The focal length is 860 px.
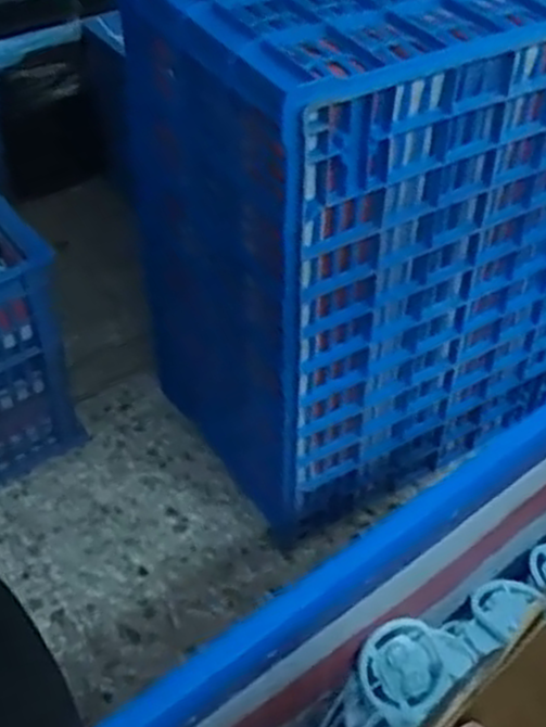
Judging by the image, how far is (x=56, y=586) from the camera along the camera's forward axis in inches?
55.96

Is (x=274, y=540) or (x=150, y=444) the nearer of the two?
(x=274, y=540)

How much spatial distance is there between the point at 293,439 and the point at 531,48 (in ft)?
2.026

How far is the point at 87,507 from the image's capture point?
5.029 ft

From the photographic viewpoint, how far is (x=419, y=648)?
1036 mm

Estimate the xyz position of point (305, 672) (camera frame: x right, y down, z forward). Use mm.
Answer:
(35, 328, 960)

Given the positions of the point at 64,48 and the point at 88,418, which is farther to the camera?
the point at 64,48

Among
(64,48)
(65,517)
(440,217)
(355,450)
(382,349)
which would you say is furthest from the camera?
(64,48)

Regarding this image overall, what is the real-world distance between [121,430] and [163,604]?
355mm

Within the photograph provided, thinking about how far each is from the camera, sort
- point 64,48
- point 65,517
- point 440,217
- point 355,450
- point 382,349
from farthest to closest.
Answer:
1. point 64,48
2. point 65,517
3. point 355,450
4. point 382,349
5. point 440,217

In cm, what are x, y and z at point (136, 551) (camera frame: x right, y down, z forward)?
(-23.2, 31.7, 150.4)

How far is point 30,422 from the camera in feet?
4.897

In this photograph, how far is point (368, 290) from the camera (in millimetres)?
1096

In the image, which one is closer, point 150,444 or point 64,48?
point 150,444

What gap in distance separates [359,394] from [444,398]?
0.230 metres

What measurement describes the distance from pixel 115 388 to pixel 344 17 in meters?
0.948

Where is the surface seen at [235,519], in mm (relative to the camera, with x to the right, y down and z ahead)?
(-65, 265, 1513)

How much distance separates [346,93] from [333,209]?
5.91 inches

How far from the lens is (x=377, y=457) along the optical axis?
4.583 feet

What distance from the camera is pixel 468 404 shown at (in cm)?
144.9

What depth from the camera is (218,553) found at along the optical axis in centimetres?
141.3

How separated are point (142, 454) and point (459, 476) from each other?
785mm

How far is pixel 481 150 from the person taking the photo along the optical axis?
1048 millimetres
